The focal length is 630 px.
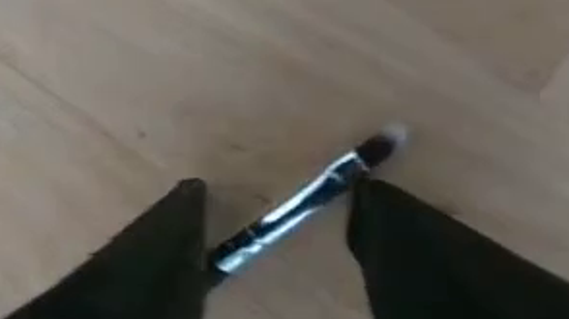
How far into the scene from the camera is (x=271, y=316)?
12.2 centimetres

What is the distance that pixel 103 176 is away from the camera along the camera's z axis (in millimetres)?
116

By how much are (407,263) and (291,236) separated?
0.035 meters

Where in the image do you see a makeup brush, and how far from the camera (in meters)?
(302, 205), 0.117 meters

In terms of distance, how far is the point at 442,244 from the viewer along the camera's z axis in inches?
3.20

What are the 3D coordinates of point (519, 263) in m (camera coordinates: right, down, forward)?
(0.027, 0.012, 0.077)

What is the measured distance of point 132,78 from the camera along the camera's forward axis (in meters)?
0.112

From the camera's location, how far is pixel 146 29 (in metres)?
0.111

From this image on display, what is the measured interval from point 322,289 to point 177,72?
0.158 feet

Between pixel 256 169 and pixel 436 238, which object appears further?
pixel 256 169

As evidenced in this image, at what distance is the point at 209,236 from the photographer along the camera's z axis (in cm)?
11.8

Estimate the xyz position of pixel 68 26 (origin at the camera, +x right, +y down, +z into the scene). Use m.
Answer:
(-0.040, -0.024, 0.110)

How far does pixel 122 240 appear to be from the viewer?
7.7 centimetres

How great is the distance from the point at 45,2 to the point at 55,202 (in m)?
0.038

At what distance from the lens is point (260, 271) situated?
12.0 cm
